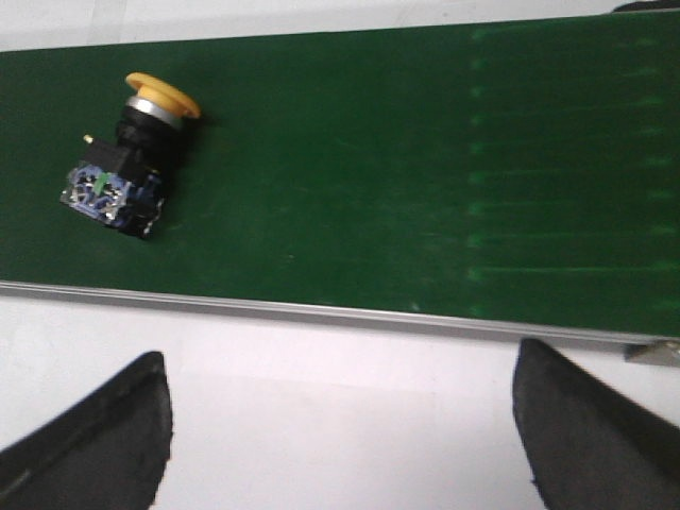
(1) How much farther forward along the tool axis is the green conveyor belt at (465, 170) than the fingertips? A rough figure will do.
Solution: around 14 centimetres
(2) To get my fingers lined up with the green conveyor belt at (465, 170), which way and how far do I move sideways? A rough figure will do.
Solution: right: 6 centimetres
